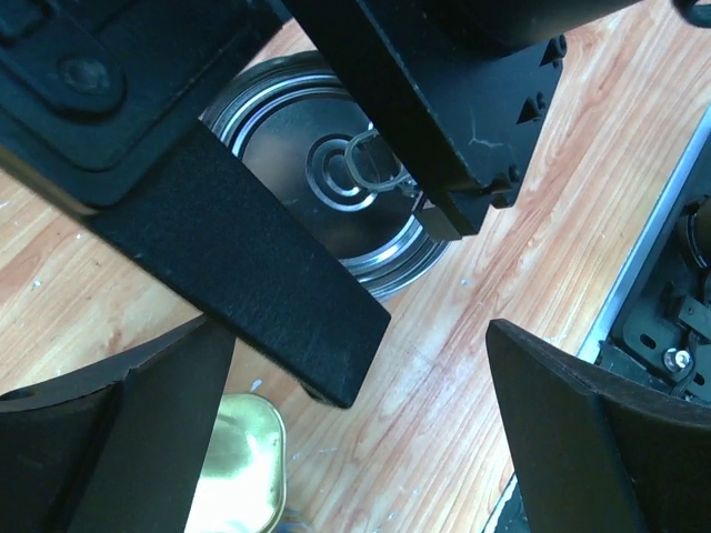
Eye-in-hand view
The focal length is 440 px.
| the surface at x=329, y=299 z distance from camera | 8 cm. |
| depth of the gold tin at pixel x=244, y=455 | 17 cm. |
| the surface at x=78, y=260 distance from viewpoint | 22 cm. |
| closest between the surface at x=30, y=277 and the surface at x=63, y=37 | The surface at x=63, y=37. |
